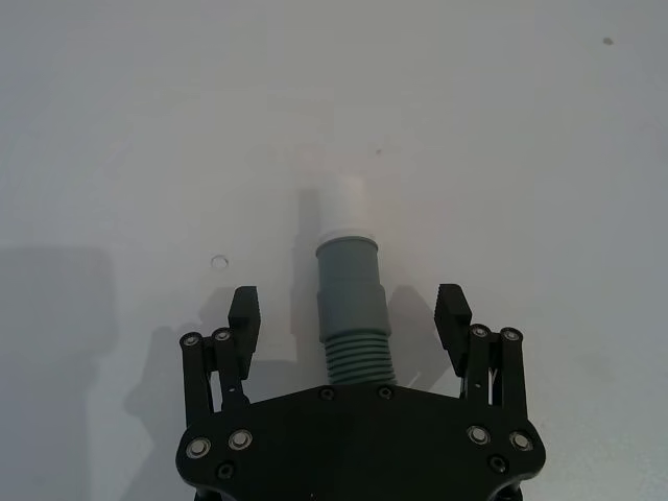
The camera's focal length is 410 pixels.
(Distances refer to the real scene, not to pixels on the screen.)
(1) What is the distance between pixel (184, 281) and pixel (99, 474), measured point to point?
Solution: Around 7.6 centimeters.
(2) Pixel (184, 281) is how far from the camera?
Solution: Around 17.6 centimeters.
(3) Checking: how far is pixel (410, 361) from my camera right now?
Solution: Around 16.4 centimeters.
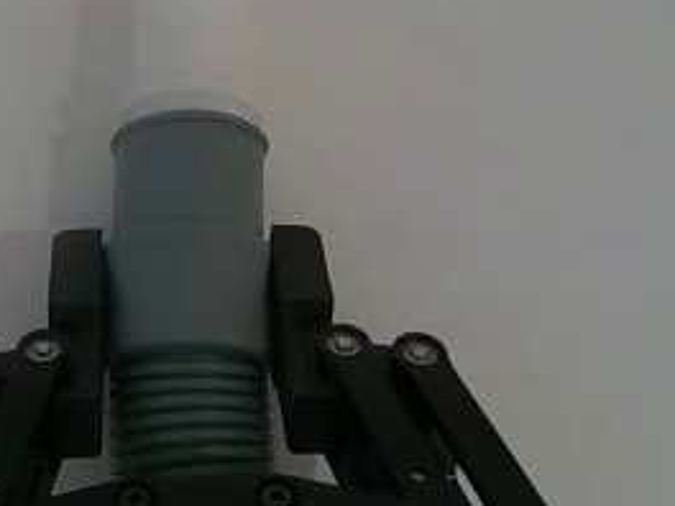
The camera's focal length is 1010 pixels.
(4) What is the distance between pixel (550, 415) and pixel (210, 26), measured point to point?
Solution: Around 8.5 centimeters.
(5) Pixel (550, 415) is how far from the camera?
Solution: Around 17.6 centimeters.
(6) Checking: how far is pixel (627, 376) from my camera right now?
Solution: Around 18.1 centimeters.
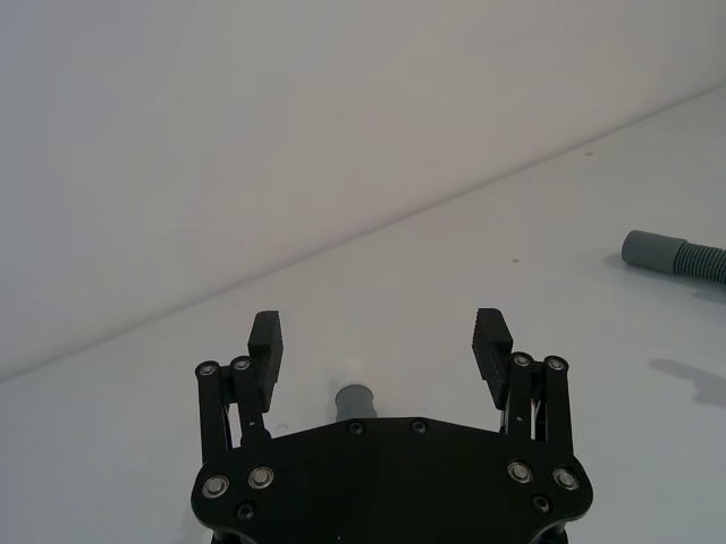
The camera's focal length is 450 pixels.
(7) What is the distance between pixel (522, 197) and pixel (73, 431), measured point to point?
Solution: Around 49.9 centimeters.
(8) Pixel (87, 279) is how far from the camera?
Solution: Around 42.3 centimeters.
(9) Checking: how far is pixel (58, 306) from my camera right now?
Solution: Around 42.3 centimeters.
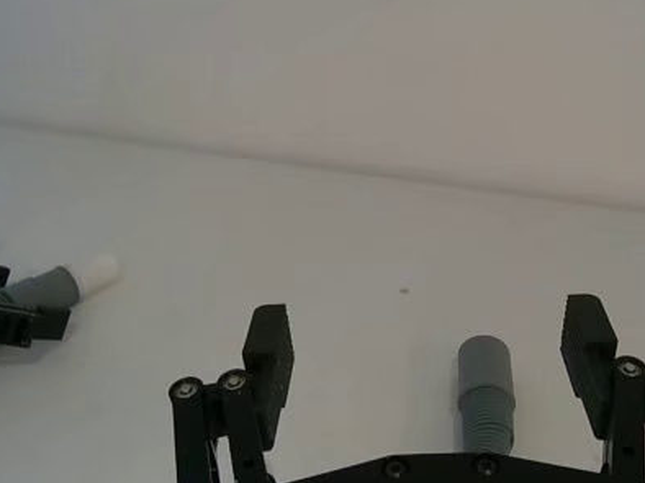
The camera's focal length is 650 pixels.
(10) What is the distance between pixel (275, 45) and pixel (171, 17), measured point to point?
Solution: Around 9.6 centimeters.
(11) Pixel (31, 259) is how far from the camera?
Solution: Around 48.2 centimeters.
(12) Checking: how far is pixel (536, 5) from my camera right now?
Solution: Around 45.3 centimeters.
